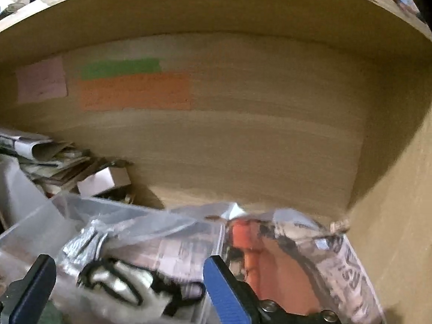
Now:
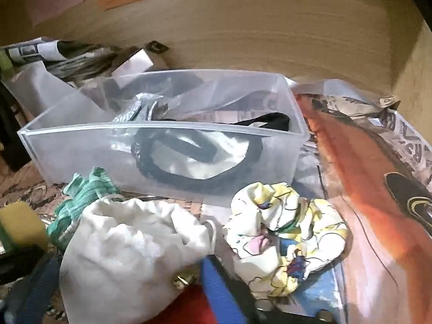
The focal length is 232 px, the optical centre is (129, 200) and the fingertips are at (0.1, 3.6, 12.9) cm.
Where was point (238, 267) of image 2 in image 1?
out of view
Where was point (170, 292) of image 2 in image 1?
out of view
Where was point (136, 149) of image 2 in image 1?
[80, 286]
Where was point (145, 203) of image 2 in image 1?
out of view
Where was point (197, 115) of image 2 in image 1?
[144, 242]
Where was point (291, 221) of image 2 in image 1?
out of view
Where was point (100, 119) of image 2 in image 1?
[60, 230]
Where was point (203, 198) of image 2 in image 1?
out of view
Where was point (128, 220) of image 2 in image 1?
out of view
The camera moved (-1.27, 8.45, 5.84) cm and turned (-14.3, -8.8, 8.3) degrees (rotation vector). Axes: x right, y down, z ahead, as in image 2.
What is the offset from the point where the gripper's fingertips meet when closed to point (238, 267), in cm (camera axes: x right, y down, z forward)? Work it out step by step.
Match in image 1: out of view, so can't triangulate
Depth ~ 12.2 cm
Right of the camera ~ 6.4 cm
Down from the camera ~ 3.9 cm
From the fingertips = (right, down, depth) - fingertips = (6.4, 3.9, 12.2) - (0.1, 3.6, 12.9) = (6.3, 0.3, -0.7) cm
Between the fingers? no
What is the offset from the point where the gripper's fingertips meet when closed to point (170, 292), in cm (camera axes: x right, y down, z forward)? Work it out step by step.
Match in image 1: out of view, so can't triangulate
Depth ~ 11.6 cm
Right of the camera ~ 2.2 cm
Down from the camera ~ 4.9 cm
From the fingertips = (right, down, depth) - fingertips = (2.2, 4.9, 11.6) - (0.1, 3.6, 12.9) = (2.1, 1.3, -1.3) cm
Between the fingers? maybe
